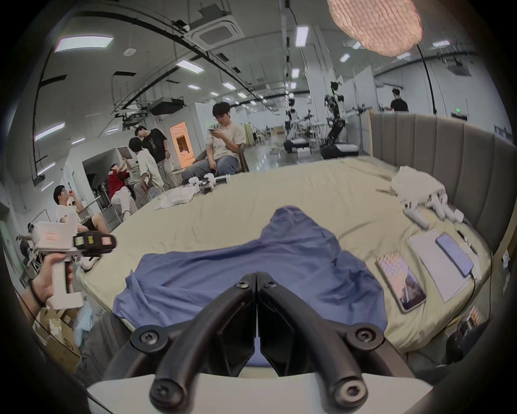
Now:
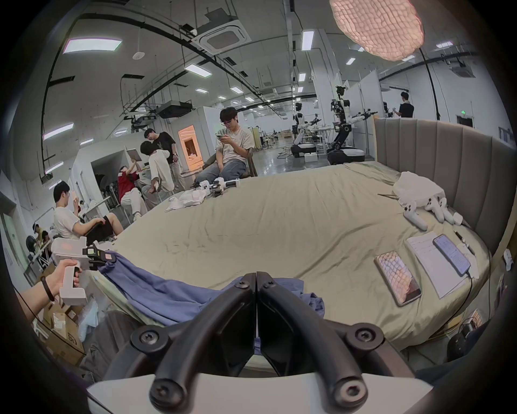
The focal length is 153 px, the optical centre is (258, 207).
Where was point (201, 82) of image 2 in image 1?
[193, 78]
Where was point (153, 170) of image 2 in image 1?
[142, 168]
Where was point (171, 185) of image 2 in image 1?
[161, 182]
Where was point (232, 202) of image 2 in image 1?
[222, 199]
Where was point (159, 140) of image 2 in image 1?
[151, 137]
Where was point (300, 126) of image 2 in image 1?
[293, 121]
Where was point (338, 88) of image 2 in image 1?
[332, 83]
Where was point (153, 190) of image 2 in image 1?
[144, 188]
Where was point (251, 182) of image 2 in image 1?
[242, 178]
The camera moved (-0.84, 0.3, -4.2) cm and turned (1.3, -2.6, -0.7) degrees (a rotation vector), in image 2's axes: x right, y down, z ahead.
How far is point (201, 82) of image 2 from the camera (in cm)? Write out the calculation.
In image 1: (193, 78)
Lens distortion: too large to triangulate
Depth by eye ≈ 553.0 cm
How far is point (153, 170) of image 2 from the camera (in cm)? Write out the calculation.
In image 1: (142, 168)
Lens distortion: too large to triangulate
Depth by eye ≈ 194.1 cm
